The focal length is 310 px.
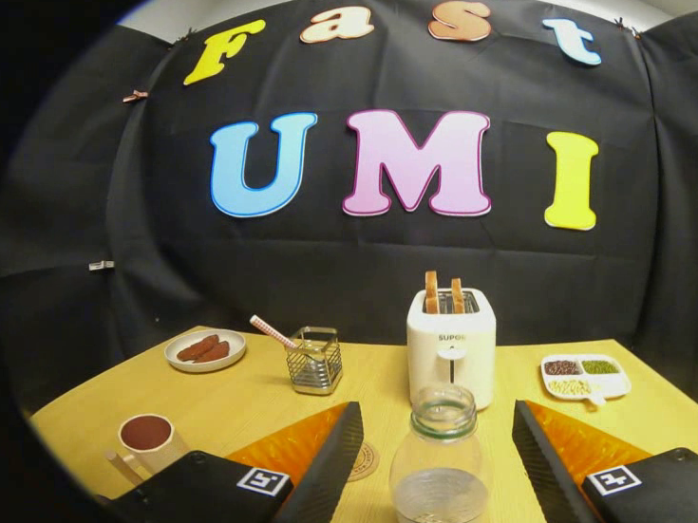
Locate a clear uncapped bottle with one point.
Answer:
(441, 476)

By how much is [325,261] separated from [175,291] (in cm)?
54.8

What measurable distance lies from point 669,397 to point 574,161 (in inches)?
24.87

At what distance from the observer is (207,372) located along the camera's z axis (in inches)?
21.86

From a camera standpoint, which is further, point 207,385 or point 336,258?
point 336,258

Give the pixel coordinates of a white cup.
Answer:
[146,438]

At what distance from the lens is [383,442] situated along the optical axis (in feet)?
0.98

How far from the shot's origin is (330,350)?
46.6 cm

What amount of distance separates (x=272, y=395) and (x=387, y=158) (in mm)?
587

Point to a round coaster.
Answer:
(364, 460)

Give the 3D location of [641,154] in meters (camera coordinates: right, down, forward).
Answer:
(0.741, -0.367, 0.507)

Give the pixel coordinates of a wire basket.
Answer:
[314,362]

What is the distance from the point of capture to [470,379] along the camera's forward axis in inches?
13.36

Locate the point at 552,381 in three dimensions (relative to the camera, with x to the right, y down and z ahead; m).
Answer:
(0.301, 0.215, 0.368)

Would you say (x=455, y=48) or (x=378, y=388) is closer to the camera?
(x=378, y=388)

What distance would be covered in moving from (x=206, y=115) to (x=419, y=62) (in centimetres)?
63.9

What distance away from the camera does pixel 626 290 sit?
1.828 feet

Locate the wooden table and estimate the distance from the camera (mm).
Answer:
(681, 410), 189 mm

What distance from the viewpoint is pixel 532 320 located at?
62.5cm

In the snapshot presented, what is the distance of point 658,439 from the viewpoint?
167mm

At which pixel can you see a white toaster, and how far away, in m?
[450, 353], 0.335 m

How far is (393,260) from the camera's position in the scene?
686mm

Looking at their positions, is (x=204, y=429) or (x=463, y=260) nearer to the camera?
(x=204, y=429)
